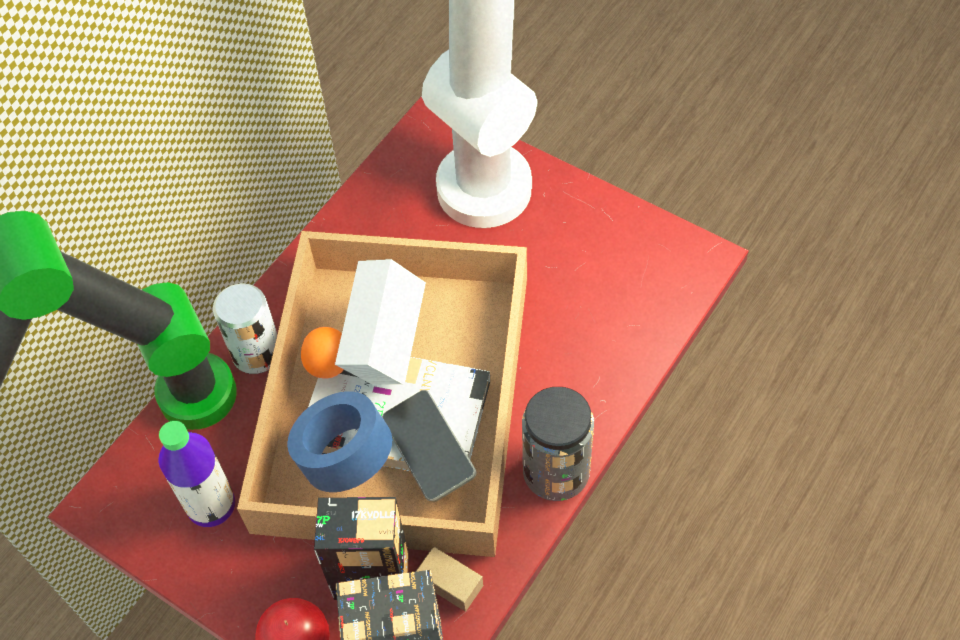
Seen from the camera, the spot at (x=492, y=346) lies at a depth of 1.67 metres.
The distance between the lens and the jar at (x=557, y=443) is 1.43 metres.
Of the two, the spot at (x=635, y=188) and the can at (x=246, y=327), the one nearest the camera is the can at (x=246, y=327).
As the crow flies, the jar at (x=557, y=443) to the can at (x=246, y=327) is 0.42 metres.
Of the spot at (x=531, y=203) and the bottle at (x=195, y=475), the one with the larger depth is the spot at (x=531, y=203).
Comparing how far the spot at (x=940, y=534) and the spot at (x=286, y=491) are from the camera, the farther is the spot at (x=940, y=534).
